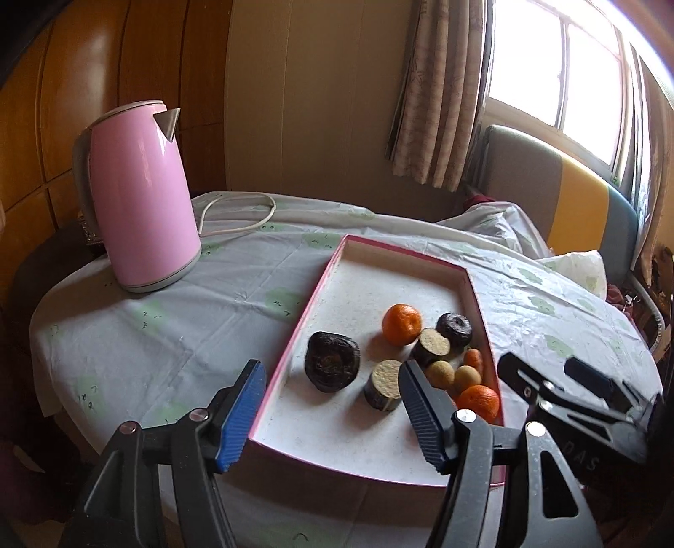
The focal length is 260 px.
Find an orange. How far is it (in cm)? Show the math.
Location: (401, 324)
Endpoints: (401, 303), (401, 346)
Span in pixels = 346 - 303 = 43 px
Physical span: about 4.1 cm
Distance = focal length * physical span / span in pixels = 260 * 4.1 / 43 = 24.8 cm
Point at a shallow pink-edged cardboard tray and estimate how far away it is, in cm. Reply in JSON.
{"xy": [335, 431], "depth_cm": 17.8}
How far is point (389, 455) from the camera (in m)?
0.164
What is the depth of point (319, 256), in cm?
36.5
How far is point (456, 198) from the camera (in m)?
1.116
